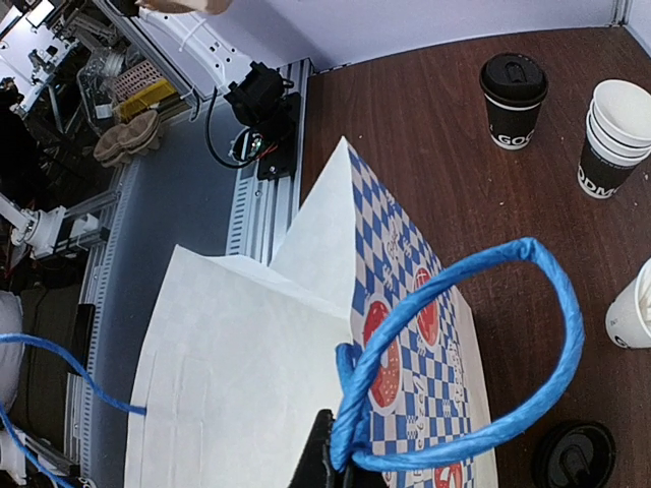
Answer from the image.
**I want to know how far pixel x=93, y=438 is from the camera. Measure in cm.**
Roughly 49.0cm from the viewpoint.

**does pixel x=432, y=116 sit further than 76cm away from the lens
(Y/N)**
N.

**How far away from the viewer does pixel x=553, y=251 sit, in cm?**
Pixel x=553, y=251 sits about 36.2cm away.

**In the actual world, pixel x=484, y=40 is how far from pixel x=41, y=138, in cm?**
~329.6cm

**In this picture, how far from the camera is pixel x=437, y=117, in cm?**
Approximately 50.0cm.

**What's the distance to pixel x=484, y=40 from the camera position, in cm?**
Pixel x=484, y=40 sits about 53.5cm away.

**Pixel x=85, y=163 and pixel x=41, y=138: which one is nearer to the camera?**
Pixel x=41, y=138 is closer to the camera.

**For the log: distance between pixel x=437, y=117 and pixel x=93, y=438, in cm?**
Close to 86.2cm.

